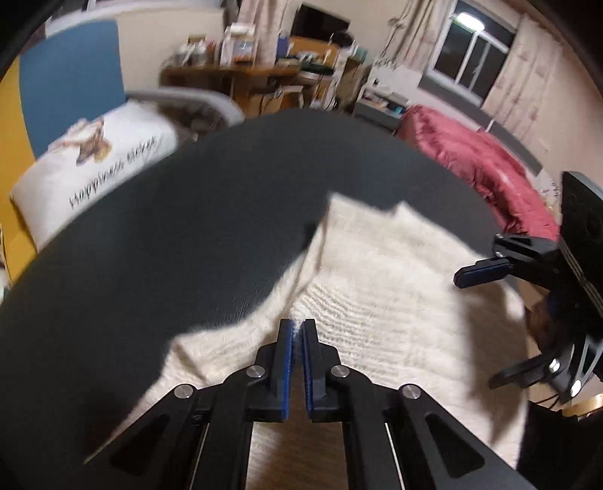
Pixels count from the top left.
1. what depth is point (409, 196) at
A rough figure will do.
29 centimeters
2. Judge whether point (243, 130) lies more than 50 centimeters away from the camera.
no
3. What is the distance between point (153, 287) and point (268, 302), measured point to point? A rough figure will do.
8 centimeters
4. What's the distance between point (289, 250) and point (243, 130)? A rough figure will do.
25 centimeters
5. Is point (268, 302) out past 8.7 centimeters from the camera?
yes
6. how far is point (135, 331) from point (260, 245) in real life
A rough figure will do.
12 centimeters
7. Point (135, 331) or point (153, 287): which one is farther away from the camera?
point (153, 287)
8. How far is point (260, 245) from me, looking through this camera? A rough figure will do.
18 centimeters
